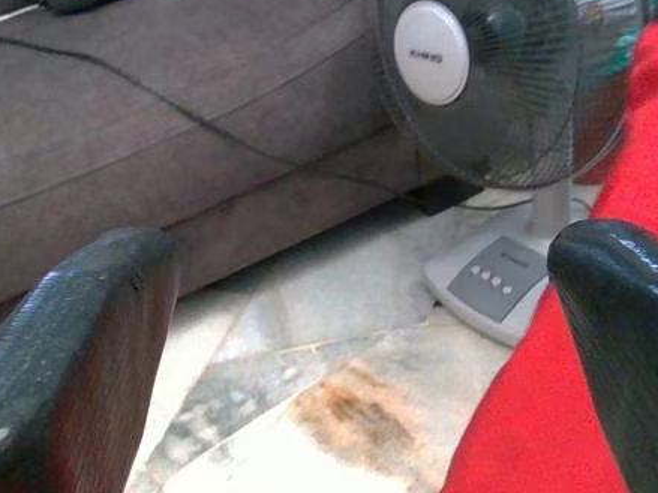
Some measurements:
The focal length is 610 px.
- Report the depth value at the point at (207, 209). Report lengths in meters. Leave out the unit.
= 0.791
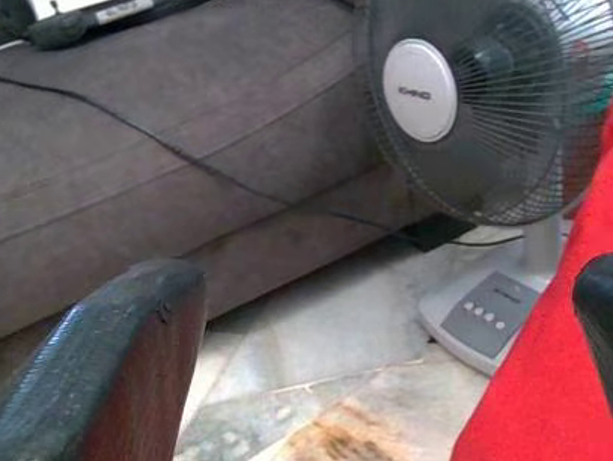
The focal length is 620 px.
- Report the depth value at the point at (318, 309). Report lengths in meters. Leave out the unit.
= 0.952
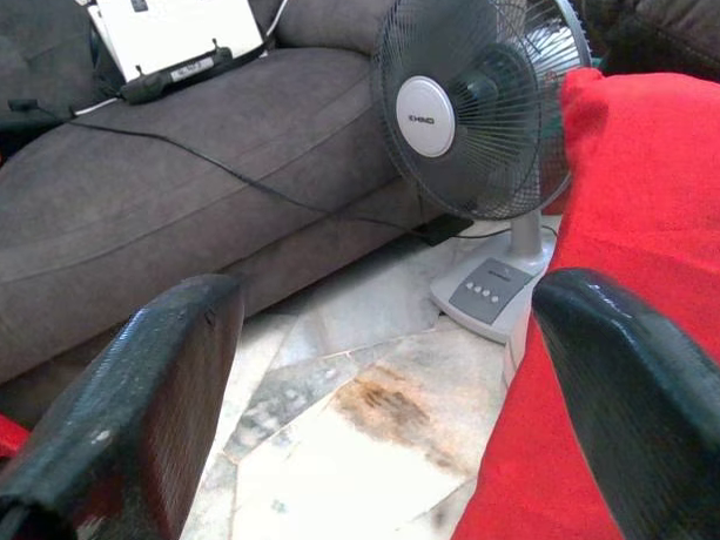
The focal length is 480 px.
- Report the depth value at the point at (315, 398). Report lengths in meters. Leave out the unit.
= 0.792
